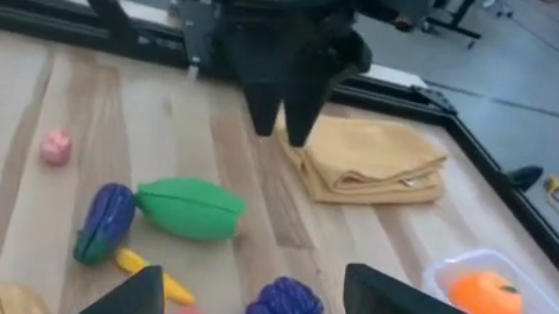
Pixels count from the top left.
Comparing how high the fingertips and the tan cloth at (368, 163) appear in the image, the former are lower.
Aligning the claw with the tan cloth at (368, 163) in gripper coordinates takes 15.9 centimetres right and 7.8 centimetres down.
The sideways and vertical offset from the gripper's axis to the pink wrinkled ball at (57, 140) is 14.4 centimetres left and 3.0 centimetres down.
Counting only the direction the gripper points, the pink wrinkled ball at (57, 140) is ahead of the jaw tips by 28.9 centimetres.
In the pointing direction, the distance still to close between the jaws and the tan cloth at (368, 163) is 38.6 centimetres.
